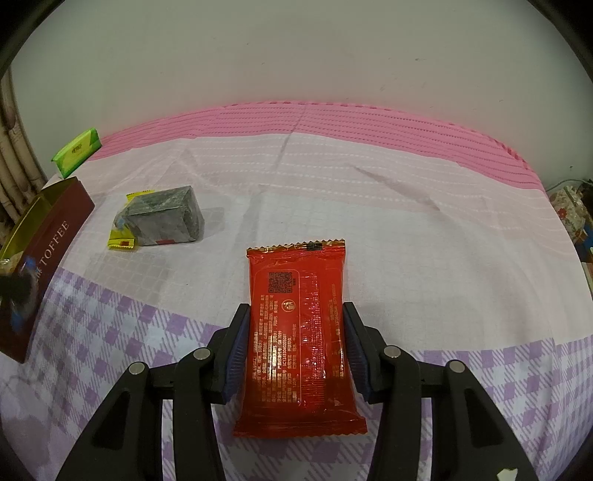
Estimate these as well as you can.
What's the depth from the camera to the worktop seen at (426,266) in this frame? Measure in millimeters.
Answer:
It's about 140 millimetres away.
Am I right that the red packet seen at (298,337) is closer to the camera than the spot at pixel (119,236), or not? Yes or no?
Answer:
Yes.
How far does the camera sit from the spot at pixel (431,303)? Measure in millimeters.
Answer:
Around 124 millimetres.
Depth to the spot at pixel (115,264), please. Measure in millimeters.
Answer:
The depth is 150 millimetres.
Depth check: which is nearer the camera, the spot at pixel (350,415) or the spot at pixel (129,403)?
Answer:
The spot at pixel (129,403) is nearer the lens.
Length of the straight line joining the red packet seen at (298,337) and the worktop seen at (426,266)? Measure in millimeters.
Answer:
roughly 101 millimetres
